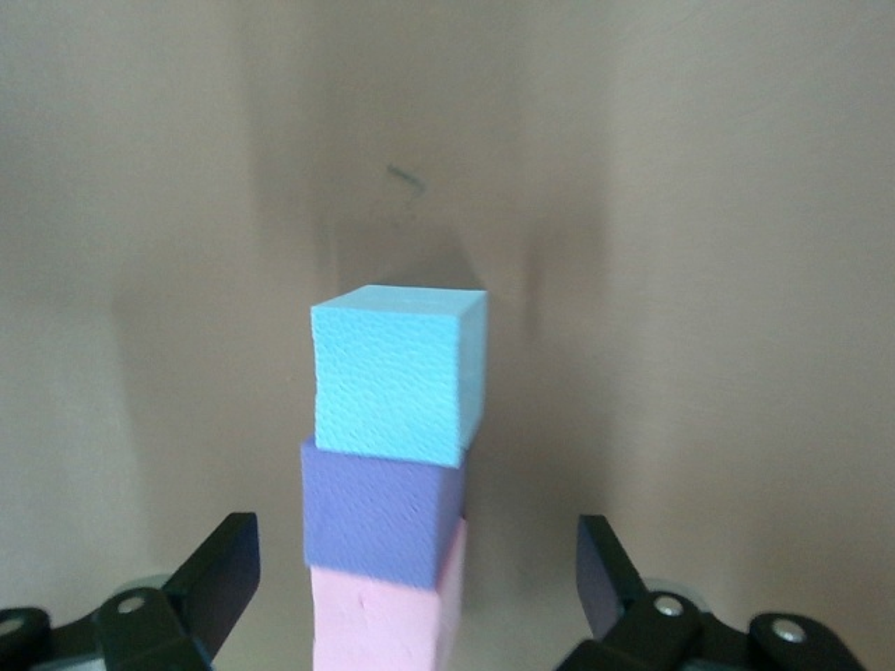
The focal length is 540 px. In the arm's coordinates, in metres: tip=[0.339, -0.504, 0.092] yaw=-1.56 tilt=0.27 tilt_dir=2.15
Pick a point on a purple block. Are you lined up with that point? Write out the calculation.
Purple block: pixel (381, 516)
Going straight down, the gripper lands at: (476, 425)
Gap right in the picture: about -0.031 m
Gap up in the picture: about -0.023 m
Picture right, in the arm's axes = (cos(yaw), sin(yaw)) = (cos(-1.56), sin(-1.56)) = (0.011, -1.000)
Picture up, in the arm's axes = (-sin(yaw), cos(yaw)) = (1.000, 0.011)
Move = gap right * picture right + gap up * picture up = -0.031 * (0.011, -1.000) + (-0.023) * (1.000, 0.011) = (-0.023, 0.031) m
Goal = tip + move = (0.339, -0.504) + (-0.023, 0.031) = (0.316, -0.473) m
Distance to move = sqrt((-0.023)^2 + 0.031^2) = 0.039 m
Lined up (within 0.02 m)? 0.039 >= 0.02, so no
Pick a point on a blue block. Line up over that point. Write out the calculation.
Blue block: pixel (399, 350)
Going straight down, the gripper lands at: (476, 425)
Gap right in the picture: about -0.018 m
Gap up in the picture: about 0.049 m
Picture right, in the arm's axes = (cos(yaw), sin(yaw)) = (cos(-1.56), sin(-1.56)) = (0.011, -1.000)
Picture up, in the arm's axes = (-sin(yaw), cos(yaw)) = (1.000, 0.011)
Move = gap right * picture right + gap up * picture up = -0.018 * (0.011, -1.000) + 0.049 * (1.000, 0.011) = (0.049, 0.019) m
Goal = tip + move = (0.339, -0.504) + (0.049, 0.019) = (0.388, -0.485) m
Distance to move = sqrt(0.049^2 + 0.019^2) = 0.053 m
Lined up before moving (within 0.02 m)? 0.053 >= 0.02, so no
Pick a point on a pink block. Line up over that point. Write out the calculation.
Pink block: pixel (374, 625)
Going straight down, the gripper lands at: (476, 425)
Gap right in the picture: about -0.038 m
Gap up in the picture: about -0.078 m
Picture right, in the arm's axes = (cos(yaw), sin(yaw)) = (cos(-1.56), sin(-1.56)) = (0.011, -1.000)
Picture up, in the arm's axes = (-sin(yaw), cos(yaw)) = (1.000, 0.011)
Move = gap right * picture right + gap up * picture up = -0.038 * (0.011, -1.000) + (-0.078) * (1.000, 0.011) = (-0.078, 0.037) m
Goal = tip + move = (0.339, -0.504) + (-0.078, 0.037) = (0.261, -0.467) m
Distance to move = sqrt((-0.078)^2 + 0.037^2) = 0.086 m
Lined up before moving (within 0.02 m)? 0.086 >= 0.02, so no
